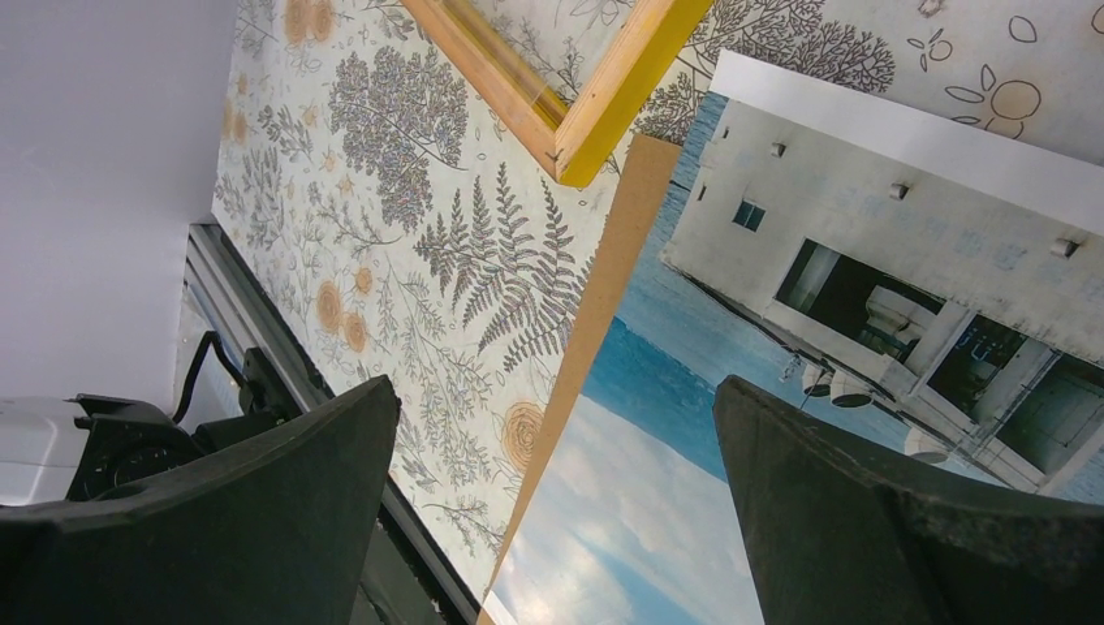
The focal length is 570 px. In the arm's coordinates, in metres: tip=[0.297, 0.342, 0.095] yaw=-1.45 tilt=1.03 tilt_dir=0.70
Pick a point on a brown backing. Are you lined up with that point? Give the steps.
Brown backing: pixel (654, 155)
Spot straight below the gripper: (707, 354)
Error right in the image ≈ -0.023 m
Error up in the image ≈ 0.076 m
Image right, in the arm's axes = (cos(yaw), sin(yaw)) = (cos(-1.45), sin(-1.45)) = (0.121, -0.993)
Image up, in the arm's axes = (-sin(yaw), cos(yaw)) = (0.993, 0.121)
Move = error right × image right + error up × image up = -0.023 × (0.121, -0.993) + 0.076 × (0.993, 0.121) = (0.073, 0.032) m
Target = tip + move = (0.297, 0.342) + (0.073, 0.032) = (0.370, 0.374) m
Distance to move = √(0.073² + 0.032²) = 0.080 m
Lined up (within 0.02 m)? 0.080 ≥ 0.02, so no
